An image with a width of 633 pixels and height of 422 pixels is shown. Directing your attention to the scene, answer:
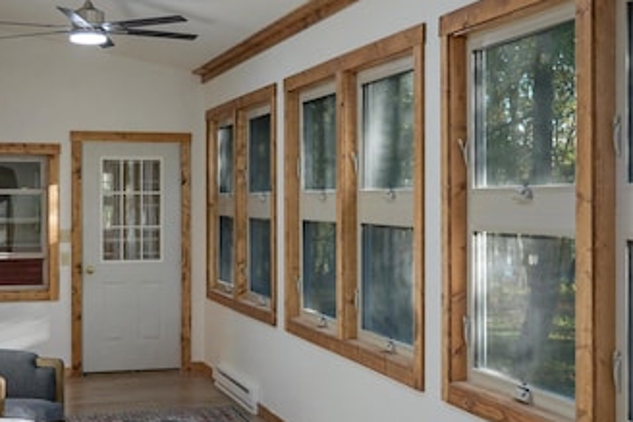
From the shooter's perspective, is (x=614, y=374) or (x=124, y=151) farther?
(x=124, y=151)

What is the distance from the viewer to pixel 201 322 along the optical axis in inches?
387

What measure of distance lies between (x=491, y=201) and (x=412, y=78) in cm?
114

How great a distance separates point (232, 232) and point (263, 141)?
113 centimetres

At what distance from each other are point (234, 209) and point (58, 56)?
7.39 ft

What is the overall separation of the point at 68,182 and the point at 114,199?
0.44m

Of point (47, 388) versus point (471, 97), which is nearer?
point (471, 97)

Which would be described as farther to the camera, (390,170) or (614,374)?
(390,170)

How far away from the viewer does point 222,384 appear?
8.55 metres

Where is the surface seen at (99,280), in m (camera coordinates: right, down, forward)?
(-1.93, 0.62, 9.69)

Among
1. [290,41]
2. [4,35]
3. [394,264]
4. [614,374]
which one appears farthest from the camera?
[4,35]

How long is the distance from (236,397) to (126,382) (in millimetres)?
1447

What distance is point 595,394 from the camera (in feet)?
11.0

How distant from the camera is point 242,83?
831cm

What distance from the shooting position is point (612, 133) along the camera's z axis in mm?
3404

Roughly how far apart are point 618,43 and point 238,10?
3.91m

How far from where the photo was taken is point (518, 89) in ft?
13.5

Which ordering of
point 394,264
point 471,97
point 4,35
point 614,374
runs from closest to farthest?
point 614,374, point 471,97, point 394,264, point 4,35

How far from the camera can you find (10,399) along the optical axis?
571 cm

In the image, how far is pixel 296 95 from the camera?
22.9ft

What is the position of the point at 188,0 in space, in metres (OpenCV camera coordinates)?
(-0.80, -1.31, 6.92)

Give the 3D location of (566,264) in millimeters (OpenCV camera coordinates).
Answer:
(878, 189, 3759)

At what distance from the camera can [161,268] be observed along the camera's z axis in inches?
390
